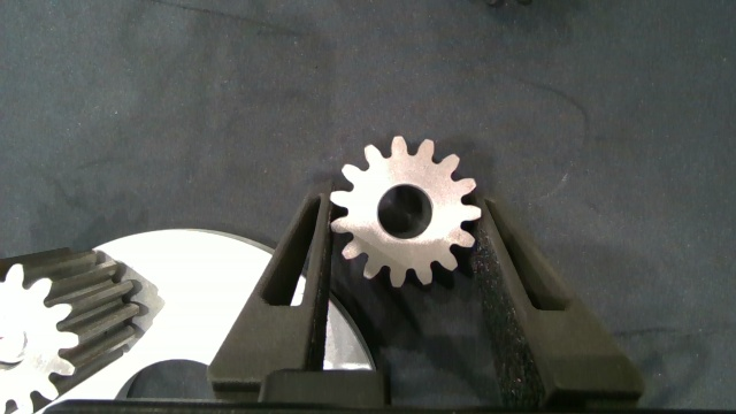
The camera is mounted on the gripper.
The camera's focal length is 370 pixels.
Estimate the camera's range to the gear at (405,213).
A) 20.3 cm B) 12.7 cm
=> B
Is pixel (554,283) less than 20 cm away from where the picture was taken?
A) Yes B) No
=> A
What is the depth value of pixel (392,63)?
A) 44.8 cm B) 19.2 cm C) 29.3 cm D) 12.6 cm
=> D
So which is further, pixel (608,291) or pixel (8,261)?
A) pixel (608,291) B) pixel (8,261)
=> A
